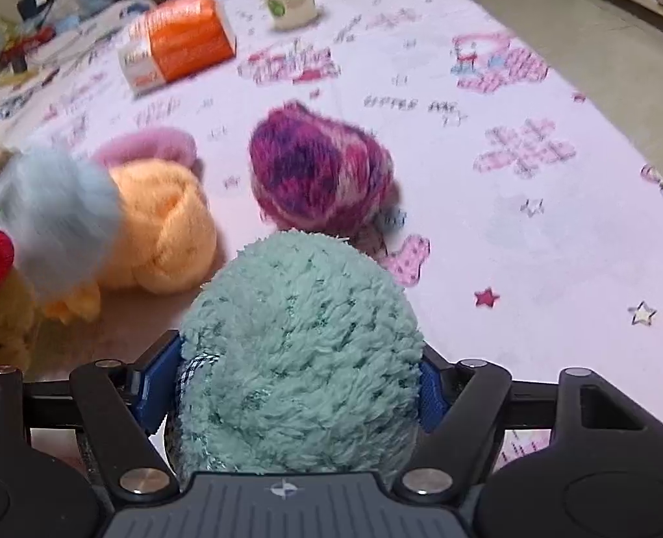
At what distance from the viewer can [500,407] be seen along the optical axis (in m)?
0.08

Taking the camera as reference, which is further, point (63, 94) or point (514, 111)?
point (63, 94)

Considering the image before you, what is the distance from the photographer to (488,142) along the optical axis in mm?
246

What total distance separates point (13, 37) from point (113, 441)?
76.90 inches

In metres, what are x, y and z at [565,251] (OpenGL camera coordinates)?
(0.100, 0.006, -0.188)

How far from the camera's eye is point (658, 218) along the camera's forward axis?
0.599ft

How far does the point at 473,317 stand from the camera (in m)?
0.18

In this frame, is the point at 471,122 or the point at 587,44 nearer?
the point at 471,122

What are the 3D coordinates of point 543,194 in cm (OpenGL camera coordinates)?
(10.1, 3.4, -21.2)

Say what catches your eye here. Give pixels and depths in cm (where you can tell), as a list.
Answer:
- pink tablecloth (542, 228): 19.9 cm
- purple yarn ball (319, 167)
- light blue fluffy ring (62, 209)
- fluffy teal ball (296, 358): 10.2 cm
- pink ring (143, 147)
- orange plush (157, 228): 20.8 cm

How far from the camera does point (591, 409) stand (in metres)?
0.08

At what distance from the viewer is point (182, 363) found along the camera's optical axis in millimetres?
113

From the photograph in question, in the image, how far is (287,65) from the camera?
38.4 centimetres

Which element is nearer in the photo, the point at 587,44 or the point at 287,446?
the point at 287,446

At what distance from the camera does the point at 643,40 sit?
3.679 ft

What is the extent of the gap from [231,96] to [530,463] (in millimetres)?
366

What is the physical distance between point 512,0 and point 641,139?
89.5 centimetres

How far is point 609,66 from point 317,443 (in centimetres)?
135.9
